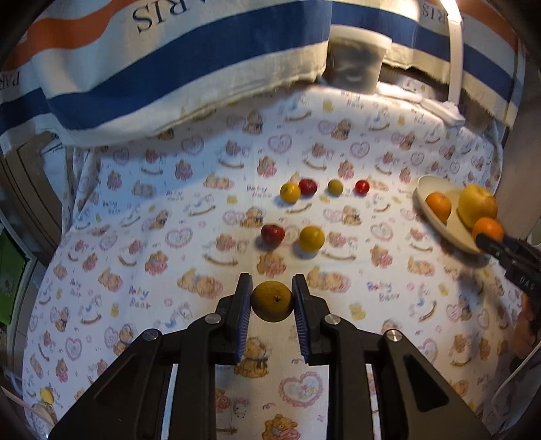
### Say the depth of point (108, 177). (Unit: inches) Tell me briefly.
Looks like 10.6in.

### How far is point (298, 160) from me, looking through this camera (inches)? Tell me briefly.
Somewhere near 12.3in.

### How much greater is the camera distance to point (277, 167) than to point (346, 308) (inches)? Tell me briefly.
5.3in farther.

### Looking at this photo, is point (281, 149) or point (317, 392) farther from where the picture was taken? Tell me briefly.
Point (281, 149) is the farther one.

### What distance separates point (379, 330) from the camera (inches)? Tell me briefly.
Looks like 6.4in.

### Judging from the image, how far is point (317, 392) from point (281, 149) (inches)? Tell me briefly.
It comes to 12.1in.

